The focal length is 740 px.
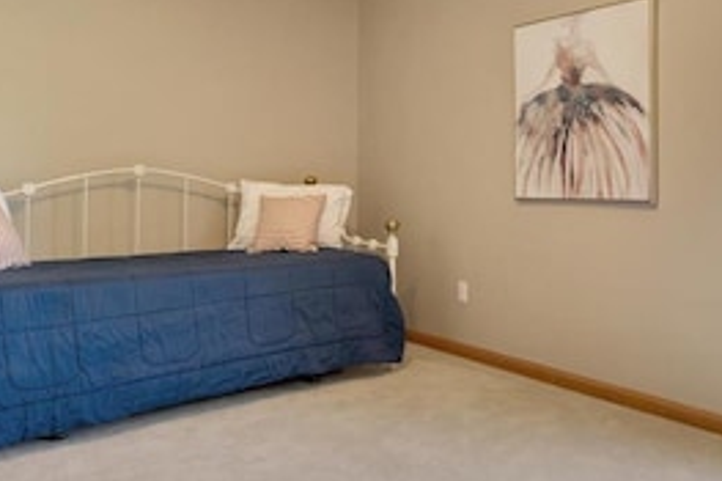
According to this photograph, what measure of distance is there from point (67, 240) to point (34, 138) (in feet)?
1.86

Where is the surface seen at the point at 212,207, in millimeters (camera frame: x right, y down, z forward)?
(-843, -224, 4955)

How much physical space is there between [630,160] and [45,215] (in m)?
3.11

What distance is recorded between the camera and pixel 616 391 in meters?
3.41

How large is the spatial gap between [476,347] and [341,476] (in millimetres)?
1696

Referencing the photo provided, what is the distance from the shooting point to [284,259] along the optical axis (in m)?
4.07

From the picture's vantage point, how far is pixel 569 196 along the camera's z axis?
3618 mm

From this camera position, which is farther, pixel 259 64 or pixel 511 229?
pixel 259 64

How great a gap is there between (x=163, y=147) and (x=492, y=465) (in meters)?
2.88

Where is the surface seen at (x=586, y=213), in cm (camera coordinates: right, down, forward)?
(113, -13, 355)

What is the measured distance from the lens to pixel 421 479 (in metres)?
2.75

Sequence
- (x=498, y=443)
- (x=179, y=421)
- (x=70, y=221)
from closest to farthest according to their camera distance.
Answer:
(x=498, y=443) < (x=179, y=421) < (x=70, y=221)

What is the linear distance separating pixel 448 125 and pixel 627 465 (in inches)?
94.8

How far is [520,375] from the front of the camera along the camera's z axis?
3.99 meters

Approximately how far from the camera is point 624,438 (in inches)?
117

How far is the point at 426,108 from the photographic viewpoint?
15.3 feet

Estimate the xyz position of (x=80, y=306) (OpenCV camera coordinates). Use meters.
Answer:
(-1.08, 0.25, 3.46)

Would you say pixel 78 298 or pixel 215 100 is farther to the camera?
pixel 215 100

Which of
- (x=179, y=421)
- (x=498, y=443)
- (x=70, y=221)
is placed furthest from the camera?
(x=70, y=221)

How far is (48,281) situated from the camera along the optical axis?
3.48m

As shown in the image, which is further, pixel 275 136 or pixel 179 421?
pixel 275 136

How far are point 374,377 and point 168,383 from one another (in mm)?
1016

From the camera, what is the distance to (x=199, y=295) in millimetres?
3723
